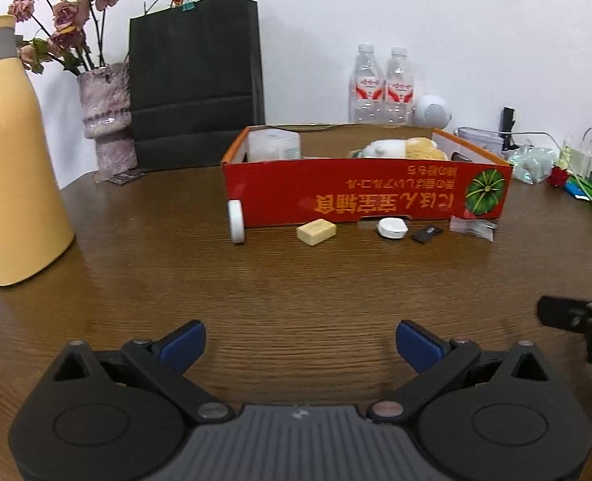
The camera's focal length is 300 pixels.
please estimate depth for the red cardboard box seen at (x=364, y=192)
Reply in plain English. Measured from the camera, the red cardboard box seen at (x=364, y=192) is 0.286 m away.
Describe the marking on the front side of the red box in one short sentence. It has yellow-orange Japanese writing that appears upside down, with a round green striped design near the right end.
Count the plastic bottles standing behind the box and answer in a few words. Two bottles
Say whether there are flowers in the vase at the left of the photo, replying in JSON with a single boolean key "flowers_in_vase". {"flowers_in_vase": true}
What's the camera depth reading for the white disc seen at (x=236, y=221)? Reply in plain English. The photo places the white disc seen at (x=236, y=221) at a depth of 0.258 m.
